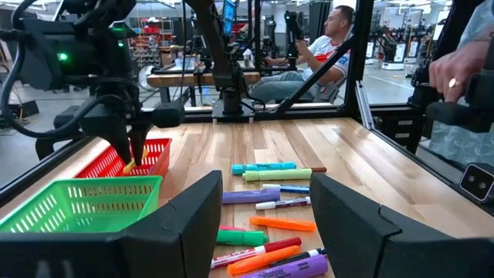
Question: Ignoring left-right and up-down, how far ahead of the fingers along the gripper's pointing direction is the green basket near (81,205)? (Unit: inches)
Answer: Around 8.1 inches forward.

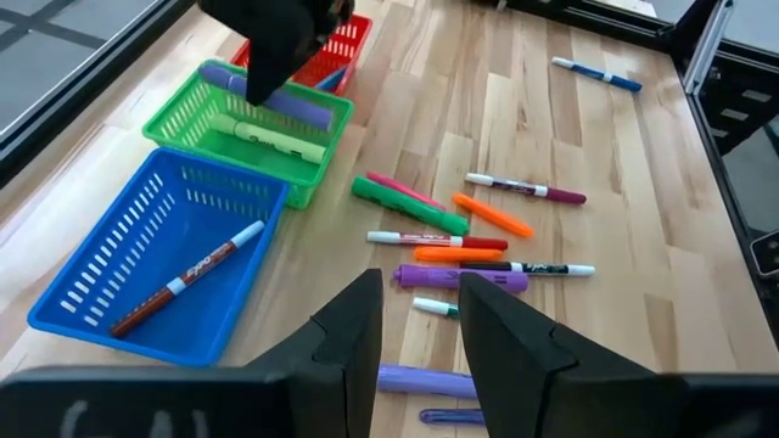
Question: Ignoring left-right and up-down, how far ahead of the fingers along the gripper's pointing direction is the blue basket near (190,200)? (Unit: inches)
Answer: Around 9.4 inches forward.

